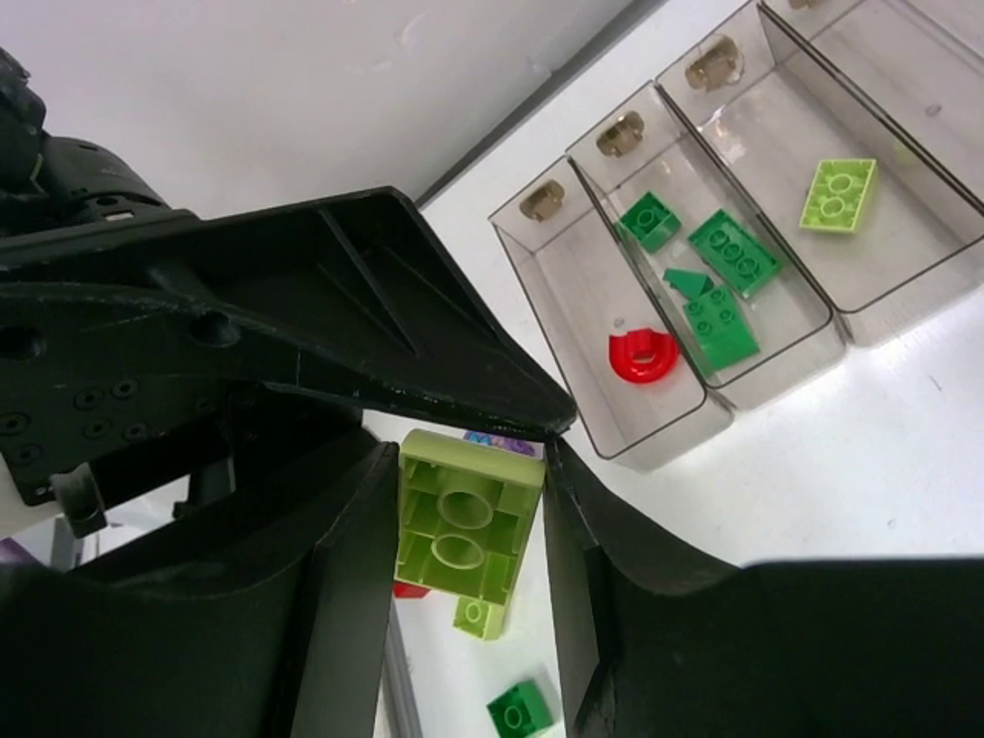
Could you tell me whether the lime plate would fit into a gap 0.6 inches wide? (yes/no)
Answer:
no
how far the lime plate at (838, 196) from the held brick at (465, 531)
In inches, please. Number only.
Answer:
13.6
whats closer to the camera the tray or the held brick
Answer:
held brick
How far off is the lime plate from whoever took this picture? In inches, please. Number only.
Answer:
14.6
